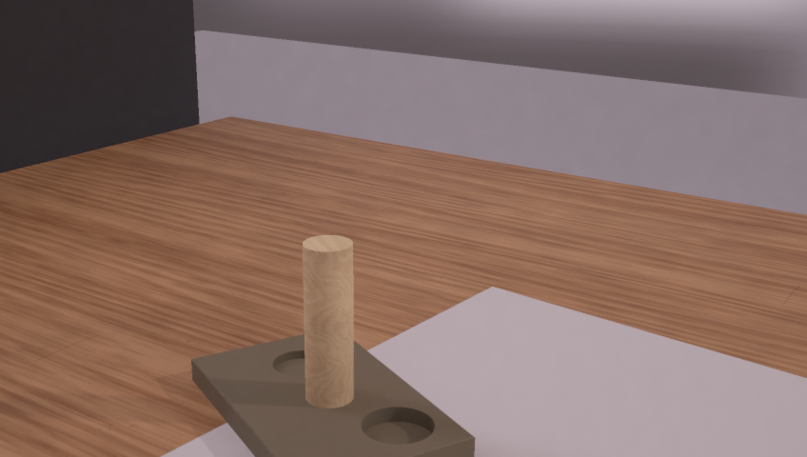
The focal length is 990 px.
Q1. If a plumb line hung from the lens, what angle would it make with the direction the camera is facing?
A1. approximately 71°

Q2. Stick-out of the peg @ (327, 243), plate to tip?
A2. approximately 70 millimeters

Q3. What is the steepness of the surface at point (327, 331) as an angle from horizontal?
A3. approximately 90°

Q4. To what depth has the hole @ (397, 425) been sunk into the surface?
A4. approximately 7 millimeters

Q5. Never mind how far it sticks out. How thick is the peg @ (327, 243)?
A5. approximately 21 millimeters

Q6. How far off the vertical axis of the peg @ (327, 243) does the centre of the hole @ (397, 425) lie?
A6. approximately 38 millimeters

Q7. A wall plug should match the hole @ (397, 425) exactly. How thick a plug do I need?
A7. approximately 30 millimeters

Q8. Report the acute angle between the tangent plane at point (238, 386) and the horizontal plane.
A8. approximately 0°

